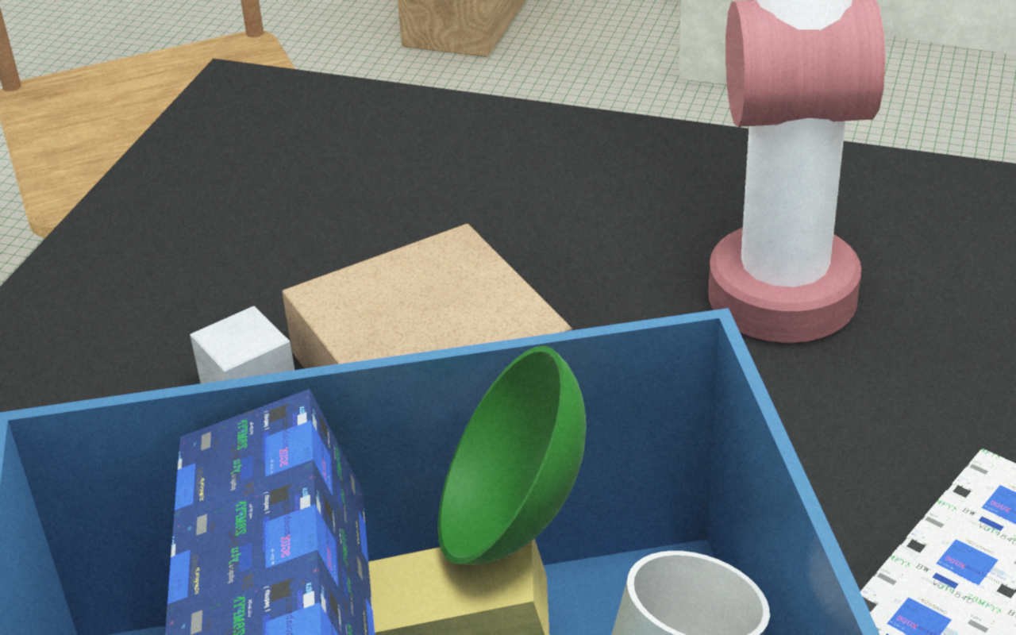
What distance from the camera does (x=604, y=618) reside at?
88.1 centimetres

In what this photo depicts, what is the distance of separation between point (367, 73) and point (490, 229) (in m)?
2.169

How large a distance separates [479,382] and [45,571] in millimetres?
248

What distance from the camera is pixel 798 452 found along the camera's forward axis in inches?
38.73

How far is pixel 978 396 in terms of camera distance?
1018mm

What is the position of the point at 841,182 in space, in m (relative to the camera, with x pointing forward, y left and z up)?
(1.217, -0.259, 0.105)

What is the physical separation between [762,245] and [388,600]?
41.6 cm

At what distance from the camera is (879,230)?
3.823 ft

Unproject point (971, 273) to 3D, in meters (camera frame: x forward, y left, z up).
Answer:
(1.120, -0.331, 0.031)

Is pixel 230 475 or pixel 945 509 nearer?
pixel 230 475

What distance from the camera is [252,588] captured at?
67.4 cm

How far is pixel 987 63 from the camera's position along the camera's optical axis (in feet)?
10.552

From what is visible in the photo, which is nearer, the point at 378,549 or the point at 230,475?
the point at 230,475

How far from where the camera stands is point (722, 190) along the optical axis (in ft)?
3.986

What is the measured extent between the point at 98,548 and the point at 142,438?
8.2 centimetres

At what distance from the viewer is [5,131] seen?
228.3 cm

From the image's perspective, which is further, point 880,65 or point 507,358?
point 880,65
